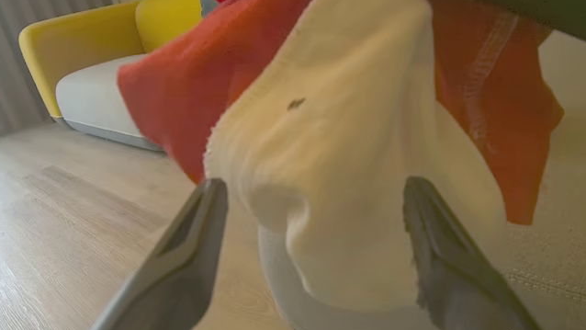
Prompt: 50 centimetres — is the point at (258, 283) closer than that to the camera?
Response: no

Prompt: 320 centimetres — is the point at (76, 108) closer than that to the camera?
Response: yes

Prompt: 80 centimetres — is the point at (72, 210) closer than that to the camera?
Response: no

Prompt: 400 centimetres — is the point at (74, 170) closer than that to the camera?
Response: yes

Prompt: 96 centimetres — is the point at (19, 202) closer than that to the camera?
Response: no

Prompt: 230 centimetres — is the point at (266, 291) closer than that to the camera?
Response: yes

Prompt: Can you tell how far the point at (27, 281) is from the camera (centimetres)? A rough figure will do. Write numbers in words.
Response: one hundred twenty-nine centimetres

